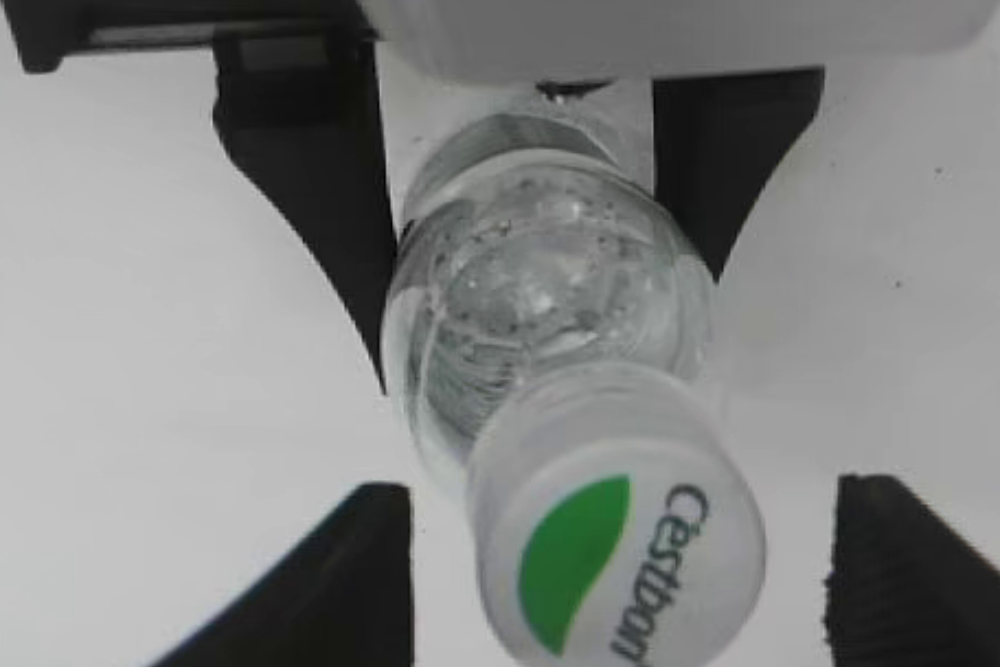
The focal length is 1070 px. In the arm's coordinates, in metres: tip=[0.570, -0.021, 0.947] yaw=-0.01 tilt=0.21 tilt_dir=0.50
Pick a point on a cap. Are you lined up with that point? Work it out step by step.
Cap: pixel (617, 560)
Where the gripper would land: (631, 563)
Error right in the picture ≈ -0.003 m
Error up in the picture ≈ 0.005 m
Picture right, in the arm's axes = (cos(yaw), sin(yaw)) = (cos(-0.01), sin(-0.01)) = (1.000, -0.010)
Picture up, in the arm's axes = (-sin(yaw), cos(yaw)) = (0.010, 1.000)
Move = error right * picture right + error up * picture up = -0.003 * (1.000, -0.010) + 0.005 * (0.010, 1.000) = (-0.003, 0.005) m
Goal = tip + move = (0.570, -0.021) + (-0.003, 0.005) = (0.567, -0.016) m
Distance to move = sqrt((-0.003)^2 + 0.005^2) = 0.006 m
Lined up (within 0.02 m)? 0.006 < 0.02, so yes
